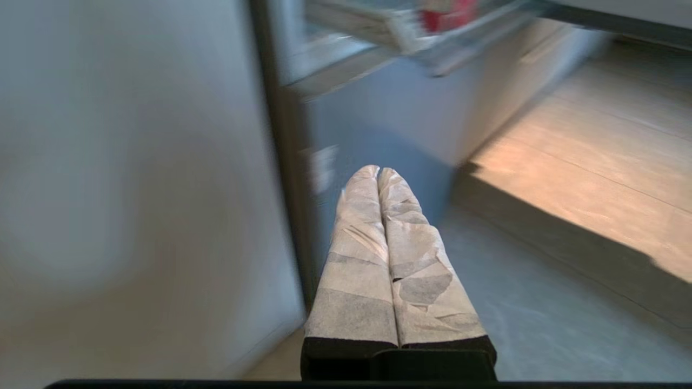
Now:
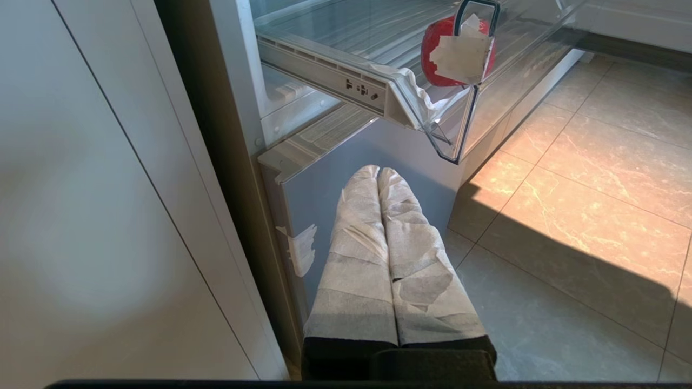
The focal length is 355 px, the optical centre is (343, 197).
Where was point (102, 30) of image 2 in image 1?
out of view
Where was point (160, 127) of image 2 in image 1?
[226, 51]
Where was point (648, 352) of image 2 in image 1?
[627, 309]
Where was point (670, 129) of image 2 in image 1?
[669, 121]
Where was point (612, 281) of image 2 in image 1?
[600, 250]
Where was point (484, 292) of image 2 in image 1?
[480, 255]
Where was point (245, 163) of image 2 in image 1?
[278, 91]
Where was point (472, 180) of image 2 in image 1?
[473, 159]
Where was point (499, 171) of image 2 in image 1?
[501, 153]
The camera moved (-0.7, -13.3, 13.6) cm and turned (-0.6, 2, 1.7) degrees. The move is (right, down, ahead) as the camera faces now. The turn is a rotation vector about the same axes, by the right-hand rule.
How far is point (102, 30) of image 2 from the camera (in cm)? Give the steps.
Match in image 1: out of view, so can't triangulate
Estimated depth ≈ 26.9 cm
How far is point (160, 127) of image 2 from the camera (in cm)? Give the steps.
Match in image 1: (226, 51)
Lens distortion: small
Corrected for the turn = (226, 51) rotated by (0.6, -2, -1.7) degrees = (207, 49)
Parallax in y = 49 - 127 = -78 px
Pixels from centre = 49 - 197 = -148 px
Depth = (focal length · move down - pixels from centre · move ahead) / parallax = (355 · (-13.3) - (-148) · 13.6) / (-78) = (-4721.5 - (-2012.8)) / (-78) = -2708.7 / (-78) = 34.7 cm
